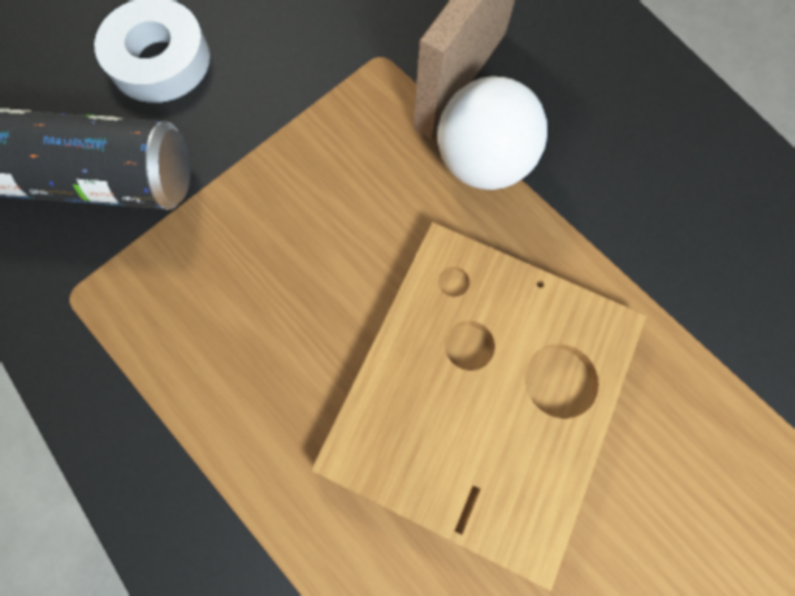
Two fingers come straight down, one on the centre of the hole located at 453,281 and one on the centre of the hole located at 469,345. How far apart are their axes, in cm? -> 4.0 centimetres
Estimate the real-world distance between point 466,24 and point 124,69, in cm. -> 23.1 centimetres
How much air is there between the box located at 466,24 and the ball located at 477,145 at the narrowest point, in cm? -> 0.5 centimetres
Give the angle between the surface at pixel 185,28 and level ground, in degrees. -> 0 deg
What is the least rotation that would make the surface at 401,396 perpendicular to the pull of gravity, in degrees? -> 0 deg
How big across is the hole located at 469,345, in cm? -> 3.0 centimetres
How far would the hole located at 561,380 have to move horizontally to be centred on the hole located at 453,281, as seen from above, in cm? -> 8.6 centimetres
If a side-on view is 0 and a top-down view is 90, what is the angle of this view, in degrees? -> 75 deg
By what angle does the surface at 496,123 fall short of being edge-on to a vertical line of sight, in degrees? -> 67 deg
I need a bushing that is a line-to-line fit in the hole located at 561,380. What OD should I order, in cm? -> 4.3 centimetres
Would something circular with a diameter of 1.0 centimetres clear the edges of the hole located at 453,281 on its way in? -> Yes
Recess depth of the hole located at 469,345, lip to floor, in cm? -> 1.3 centimetres
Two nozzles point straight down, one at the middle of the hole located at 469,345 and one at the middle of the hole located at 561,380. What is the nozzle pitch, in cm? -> 5.7 centimetres
